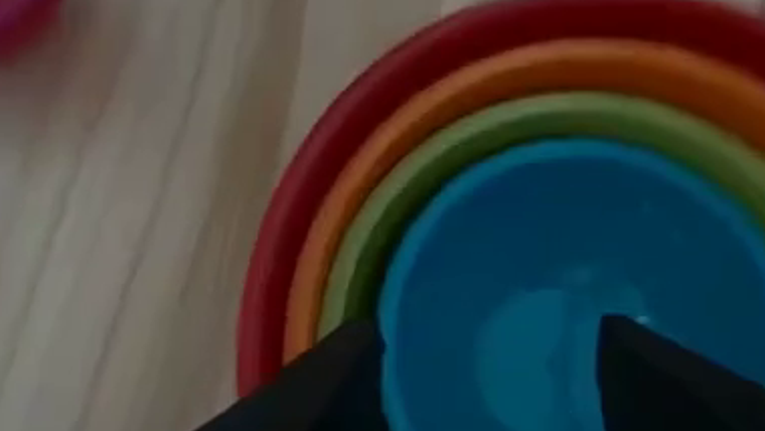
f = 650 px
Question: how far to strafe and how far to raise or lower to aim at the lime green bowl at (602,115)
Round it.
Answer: Right: 2 inches, up: 1 inch

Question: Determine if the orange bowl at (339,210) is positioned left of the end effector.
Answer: Yes

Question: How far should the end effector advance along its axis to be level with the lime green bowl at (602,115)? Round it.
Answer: 6 inches

